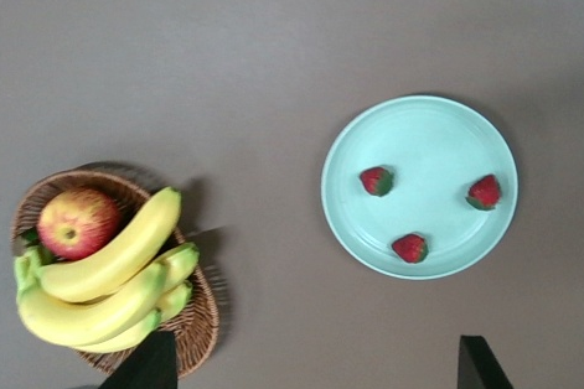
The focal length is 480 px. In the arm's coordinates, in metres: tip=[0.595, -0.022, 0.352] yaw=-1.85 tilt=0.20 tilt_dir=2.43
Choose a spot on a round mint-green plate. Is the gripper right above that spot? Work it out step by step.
Round mint-green plate: at (439, 145)
Spot straight below the gripper: (366, 150)
Gap right in the picture ≈ 0.076 m
Gap up in the picture ≈ 0.005 m
Picture right, in the arm's axes = (cos(yaw), sin(yaw)) = (cos(-1.85), sin(-1.85)) = (-0.276, -0.961)
Picture up, in the arm's axes = (-sin(yaw), cos(yaw)) = (0.961, -0.276)
Move = gap right * picture right + gap up * picture up = 0.076 * (-0.276, -0.961) + 0.005 * (0.961, -0.276) = (-0.016, -0.074) m
New position = tip + move = (0.595, -0.022) + (-0.016, -0.074) = (0.579, -0.096) m
Distance to move = sqrt((-0.016)^2 + (-0.074)^2) = 0.076 m
Lined up (within 0.02 m)? 0.076 >= 0.02, so no
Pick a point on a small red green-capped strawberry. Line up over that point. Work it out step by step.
Small red green-capped strawberry: at (376, 179)
Spot straight below the gripper: (366, 150)
Gap right in the picture ≈ 0.011 m
Gap up in the picture ≈ -0.023 m
Picture right, in the arm's axes = (cos(yaw), sin(yaw)) = (cos(-1.85), sin(-1.85)) = (-0.276, -0.961)
Picture up, in the arm's axes = (-sin(yaw), cos(yaw)) = (0.961, -0.276)
Move = gap right * picture right + gap up * picture up = 0.011 * (-0.276, -0.961) + (-0.023) * (0.961, -0.276) = (-0.025, -0.004) m
New position = tip + move = (0.595, -0.022) + (-0.025, -0.004) = (0.570, -0.026) m
Distance to move = sqrt((-0.025)^2 + (-0.004)^2) = 0.025 m
Lined up already (within 0.02 m)? 0.025 >= 0.02, so no
